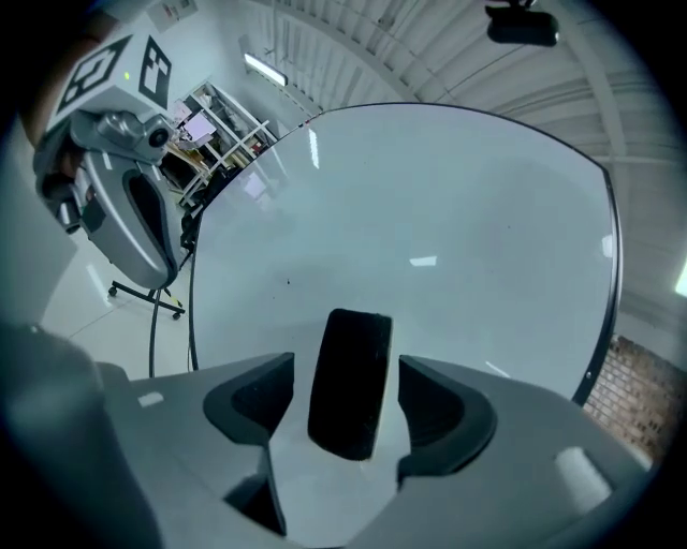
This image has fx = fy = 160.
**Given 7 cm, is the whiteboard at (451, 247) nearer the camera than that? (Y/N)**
N

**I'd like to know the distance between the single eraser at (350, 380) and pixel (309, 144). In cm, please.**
63.4

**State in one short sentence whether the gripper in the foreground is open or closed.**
The gripper is partly open, with its jaws on either side of a dark block.

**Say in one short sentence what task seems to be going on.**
A gripper seems to be using an eraser to wipe a whiteboard.

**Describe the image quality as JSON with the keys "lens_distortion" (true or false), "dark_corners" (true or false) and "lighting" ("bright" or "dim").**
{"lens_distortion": true, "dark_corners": true, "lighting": "bright"}

